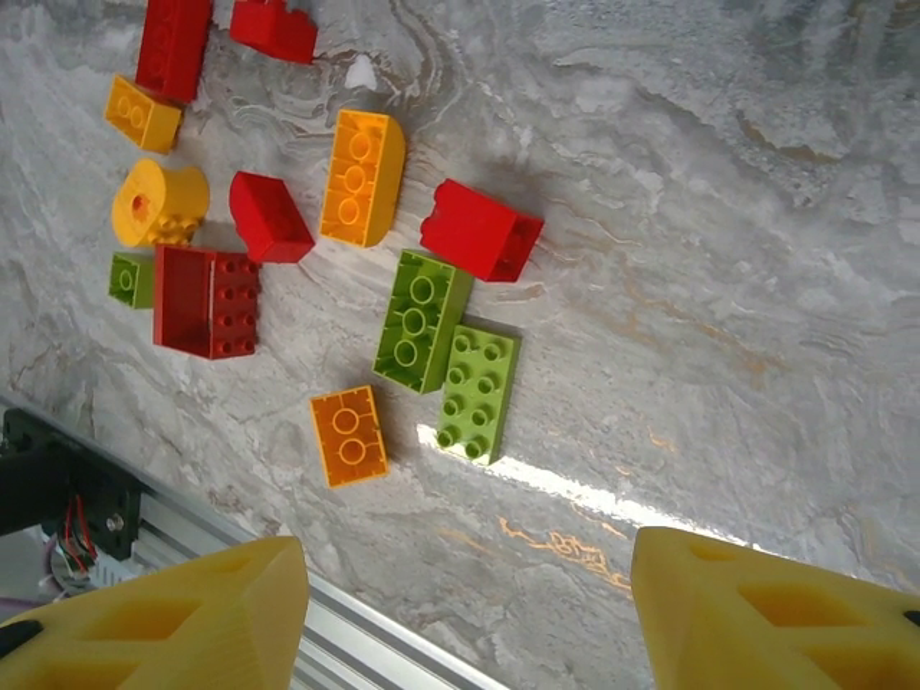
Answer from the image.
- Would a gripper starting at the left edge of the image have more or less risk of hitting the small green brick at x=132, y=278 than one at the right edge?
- More.
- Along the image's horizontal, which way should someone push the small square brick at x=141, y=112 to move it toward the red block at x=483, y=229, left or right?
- Right.
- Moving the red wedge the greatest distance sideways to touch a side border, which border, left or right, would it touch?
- Right.
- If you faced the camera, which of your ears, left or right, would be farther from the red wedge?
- Left.
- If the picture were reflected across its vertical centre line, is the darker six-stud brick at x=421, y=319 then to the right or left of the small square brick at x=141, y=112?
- Left.
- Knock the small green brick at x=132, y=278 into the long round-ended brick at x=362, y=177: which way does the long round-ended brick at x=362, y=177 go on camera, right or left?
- Right.
